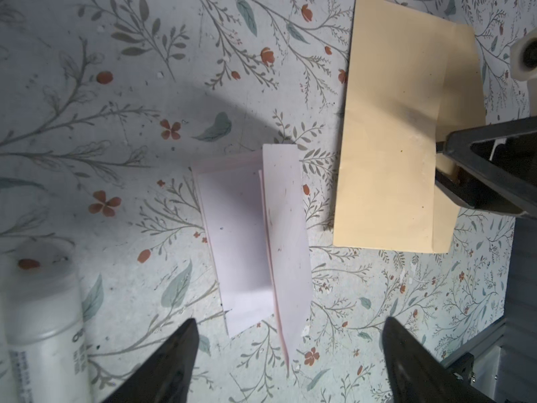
Starting at the envelope @ x=393, y=139 and applying the offset to the letter @ x=247, y=236 twice, on which side of the letter @ x=247, y=236 do you land, left or right? -> left
Which side of the letter @ x=247, y=236, right or left in the camera view, faces away from the envelope @ x=393, y=139? -> left
If the white glue-stick tube @ x=44, y=313 were moved to exactly where the envelope @ x=393, y=139 is, would it look smaller in the photo? -> yes
Trimming the image upward from its lower edge, which of the white glue-stick tube @ x=44, y=313 or the envelope @ x=393, y=139 is the last to be trimmed off? -> the envelope
First claim: the letter @ x=247, y=236 is nearer the camera than the white glue-stick tube @ x=44, y=313. Second claim: the white glue-stick tube @ x=44, y=313 is nearer the camera than the letter @ x=247, y=236. Which is false, the second claim or the first claim? -> the first claim
